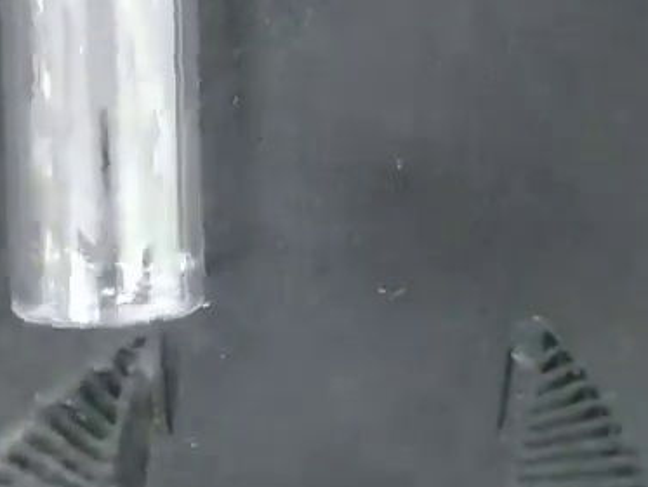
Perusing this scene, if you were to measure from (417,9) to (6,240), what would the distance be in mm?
112

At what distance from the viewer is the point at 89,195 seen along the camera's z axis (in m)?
0.155

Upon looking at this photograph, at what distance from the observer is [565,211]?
20.9 centimetres

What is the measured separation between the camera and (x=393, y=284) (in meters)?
0.201

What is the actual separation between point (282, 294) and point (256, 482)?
0.160ft

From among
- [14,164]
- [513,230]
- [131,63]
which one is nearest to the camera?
[131,63]

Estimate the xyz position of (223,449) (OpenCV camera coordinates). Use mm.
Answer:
(-25, 52, 197)

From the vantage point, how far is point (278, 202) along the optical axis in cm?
19.1

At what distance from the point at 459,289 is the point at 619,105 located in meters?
0.061

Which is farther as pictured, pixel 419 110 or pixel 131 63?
pixel 419 110

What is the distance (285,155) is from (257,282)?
0.032 meters

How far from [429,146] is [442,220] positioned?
0.019 m

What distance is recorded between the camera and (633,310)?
0.217m

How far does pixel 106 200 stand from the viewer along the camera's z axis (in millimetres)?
155

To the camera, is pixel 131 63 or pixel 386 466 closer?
pixel 131 63

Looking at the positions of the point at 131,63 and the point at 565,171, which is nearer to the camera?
the point at 131,63

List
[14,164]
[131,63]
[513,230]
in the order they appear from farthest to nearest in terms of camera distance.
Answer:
[513,230], [14,164], [131,63]

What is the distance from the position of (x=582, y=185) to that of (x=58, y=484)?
157 mm

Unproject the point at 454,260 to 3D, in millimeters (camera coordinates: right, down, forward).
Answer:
(33, 4, 204)

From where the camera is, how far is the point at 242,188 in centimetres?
18.9

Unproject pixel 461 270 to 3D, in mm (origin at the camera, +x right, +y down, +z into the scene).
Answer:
(35, 7, 205)

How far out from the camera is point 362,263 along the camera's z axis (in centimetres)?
19.8

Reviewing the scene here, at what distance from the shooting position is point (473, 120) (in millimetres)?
199
